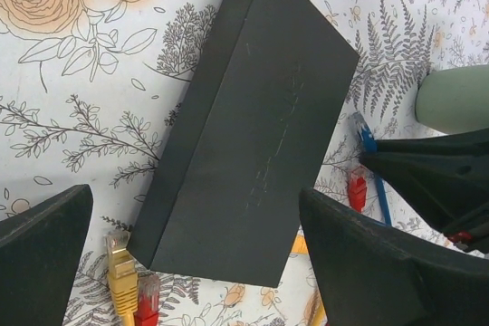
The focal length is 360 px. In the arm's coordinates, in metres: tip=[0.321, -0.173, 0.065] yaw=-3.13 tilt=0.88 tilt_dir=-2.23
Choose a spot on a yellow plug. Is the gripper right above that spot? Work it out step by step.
Yellow plug: pixel (123, 277)
Spot straight below the gripper: (168, 182)
Error right in the image ≈ -0.018 m
Error up in the image ≈ -0.052 m
Image right, in the arm's axes = (cos(yaw), sin(yaw)) = (cos(-3.13), sin(-3.13)) = (-1.000, -0.012)
Image up, in the arm's axes = (-sin(yaw), cos(yaw)) = (0.012, -1.000)
Move = error right × image right + error up × image up = -0.018 × (-1.000, -0.012) + (-0.052) × (0.012, -1.000) = (0.017, 0.052) m
Target = tip + move = (0.321, -0.173) + (0.017, 0.052) = (0.338, -0.121) m
Distance to move = √(0.017² + 0.052²) = 0.055 m
Lined up (within 0.02 m)? 0.055 ≥ 0.02, so no
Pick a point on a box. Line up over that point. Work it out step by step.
Box: pixel (250, 139)
Spot straight below the gripper: (168, 182)
Error right in the image ≈ 0.046 m
Error up in the image ≈ 0.016 m
Image right, in the arm's axes = (cos(yaw), sin(yaw)) = (cos(-3.13), sin(-3.13)) = (-1.000, -0.012)
Image up, in the arm's axes = (-sin(yaw), cos(yaw)) = (0.012, -1.000)
Move = error right × image right + error up × image up = 0.046 × (-1.000, -0.012) + 0.016 × (0.012, -1.000) = (-0.046, -0.017) m
Target = tip + move = (0.321, -0.173) + (-0.046, -0.017) = (0.275, -0.190) m
Distance to move = √((-0.046)² + (-0.017)²) = 0.049 m
Lined up before the move (within 0.02 m)? 0.049 ≥ 0.02, so no
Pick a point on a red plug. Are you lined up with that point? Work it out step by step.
Red plug: pixel (148, 283)
Spot straight below the gripper: (168, 182)
Error right in the image ≈ 0.001 m
Error up in the image ≈ -0.066 m
Image right, in the arm's axes = (cos(yaw), sin(yaw)) = (cos(-3.13), sin(-3.13)) = (-1.000, -0.012)
Image up, in the arm's axes = (-sin(yaw), cos(yaw)) = (0.012, -1.000)
Move = error right × image right + error up × image up = 0.001 × (-1.000, -0.012) + (-0.066) × (0.012, -1.000) = (-0.002, 0.066) m
Target = tip + move = (0.321, -0.173) + (-0.002, 0.066) = (0.319, -0.107) m
Distance to move = √((-0.002)² + 0.066²) = 0.066 m
Lined up (within 0.02 m)? 0.066 ≥ 0.02, so no
